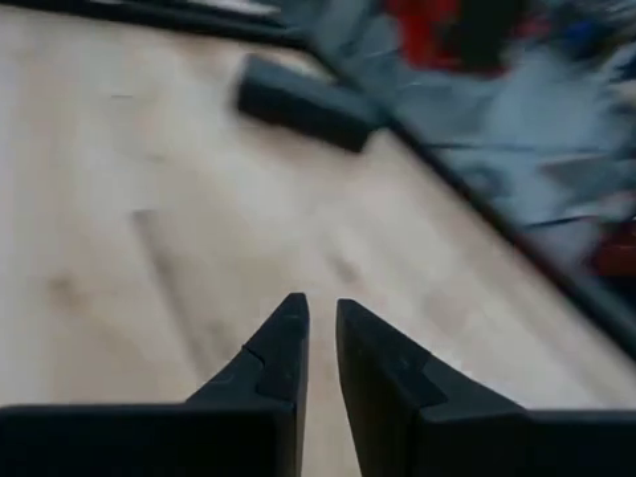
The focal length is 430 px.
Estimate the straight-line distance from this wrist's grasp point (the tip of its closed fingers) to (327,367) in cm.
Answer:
16.0

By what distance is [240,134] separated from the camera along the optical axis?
0.415 meters

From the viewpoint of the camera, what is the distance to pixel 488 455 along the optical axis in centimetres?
4.5

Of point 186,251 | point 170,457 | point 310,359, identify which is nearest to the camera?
point 170,457

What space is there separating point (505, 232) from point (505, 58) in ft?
1.162

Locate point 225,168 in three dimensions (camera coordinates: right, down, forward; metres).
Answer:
(-0.080, -0.060, 0.364)

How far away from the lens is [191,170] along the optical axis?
0.344 meters

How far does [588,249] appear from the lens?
238.2 centimetres

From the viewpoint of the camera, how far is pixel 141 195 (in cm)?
29.9

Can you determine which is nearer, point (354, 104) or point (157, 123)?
point (157, 123)

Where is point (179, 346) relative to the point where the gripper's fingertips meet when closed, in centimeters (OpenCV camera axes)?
(-7.7, 4.0, 11.8)

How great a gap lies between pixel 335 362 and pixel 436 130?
288.4 cm

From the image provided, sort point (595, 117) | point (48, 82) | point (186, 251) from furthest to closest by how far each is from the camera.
point (595, 117), point (48, 82), point (186, 251)

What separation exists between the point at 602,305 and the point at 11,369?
460 mm

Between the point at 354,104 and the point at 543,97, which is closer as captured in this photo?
the point at 354,104

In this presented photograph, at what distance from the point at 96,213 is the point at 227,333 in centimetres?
11.9

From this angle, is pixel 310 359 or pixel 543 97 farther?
pixel 543 97

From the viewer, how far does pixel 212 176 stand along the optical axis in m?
0.348

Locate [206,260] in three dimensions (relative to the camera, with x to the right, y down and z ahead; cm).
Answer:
(-7.5, 1.5, 28.0)

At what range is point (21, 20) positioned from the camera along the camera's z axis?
16.10 inches

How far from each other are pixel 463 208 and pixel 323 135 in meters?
0.173

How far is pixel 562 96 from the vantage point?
4.213 metres

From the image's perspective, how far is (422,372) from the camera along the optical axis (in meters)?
0.069

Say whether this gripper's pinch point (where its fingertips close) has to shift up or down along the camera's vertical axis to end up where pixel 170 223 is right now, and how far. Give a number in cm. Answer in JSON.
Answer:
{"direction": "up", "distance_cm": 3.0}

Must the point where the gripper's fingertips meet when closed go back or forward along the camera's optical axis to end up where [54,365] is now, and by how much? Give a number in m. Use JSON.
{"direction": "forward", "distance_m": 0.084}

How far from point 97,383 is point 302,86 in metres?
0.360

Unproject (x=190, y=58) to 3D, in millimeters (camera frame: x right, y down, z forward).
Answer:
(-151, -211, 493)
